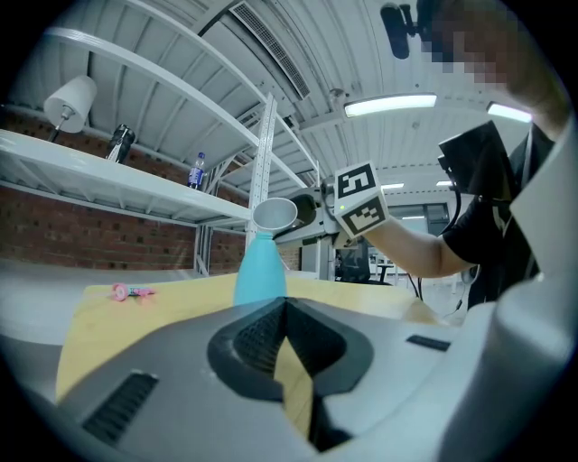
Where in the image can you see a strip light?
(387,106)

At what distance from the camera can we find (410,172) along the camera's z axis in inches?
99.58

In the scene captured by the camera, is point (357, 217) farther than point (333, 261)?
No

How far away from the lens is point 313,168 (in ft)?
5.049

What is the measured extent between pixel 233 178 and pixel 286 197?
1012 mm

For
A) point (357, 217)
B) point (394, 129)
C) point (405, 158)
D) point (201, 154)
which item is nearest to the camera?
point (357, 217)

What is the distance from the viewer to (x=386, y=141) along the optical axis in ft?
6.587

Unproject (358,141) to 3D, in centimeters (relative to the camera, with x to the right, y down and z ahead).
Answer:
(133.2, -171.3, 216.7)

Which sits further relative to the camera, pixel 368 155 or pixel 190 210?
pixel 368 155

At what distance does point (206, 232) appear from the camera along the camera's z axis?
3.157 feet

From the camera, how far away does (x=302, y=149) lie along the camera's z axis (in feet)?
4.005

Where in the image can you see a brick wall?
(54, 239)

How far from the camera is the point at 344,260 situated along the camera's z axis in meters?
1.696

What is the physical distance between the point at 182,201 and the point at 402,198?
597.6 centimetres

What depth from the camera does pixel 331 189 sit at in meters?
0.203

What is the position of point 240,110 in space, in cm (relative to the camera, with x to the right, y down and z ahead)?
(-36.2, -91.4, 80.5)

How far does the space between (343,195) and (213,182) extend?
1.011 metres

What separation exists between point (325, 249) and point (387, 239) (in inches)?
82.40

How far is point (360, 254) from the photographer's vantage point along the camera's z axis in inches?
68.49
